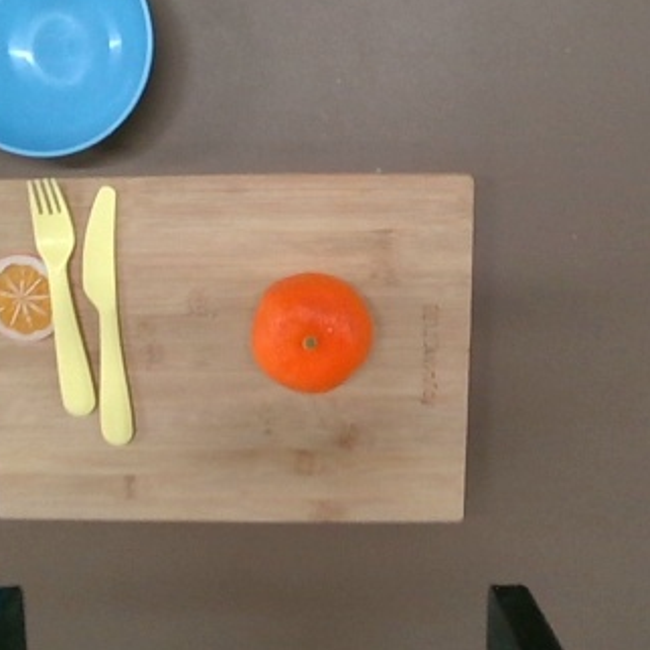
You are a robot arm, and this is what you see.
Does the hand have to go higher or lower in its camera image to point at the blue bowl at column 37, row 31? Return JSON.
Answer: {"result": "up"}
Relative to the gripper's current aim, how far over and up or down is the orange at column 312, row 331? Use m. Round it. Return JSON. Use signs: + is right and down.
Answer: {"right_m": 0.01, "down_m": -0.02}
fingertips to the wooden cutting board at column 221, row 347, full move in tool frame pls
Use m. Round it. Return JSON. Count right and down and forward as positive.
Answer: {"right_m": -0.05, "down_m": 0.00, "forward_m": 0.36}
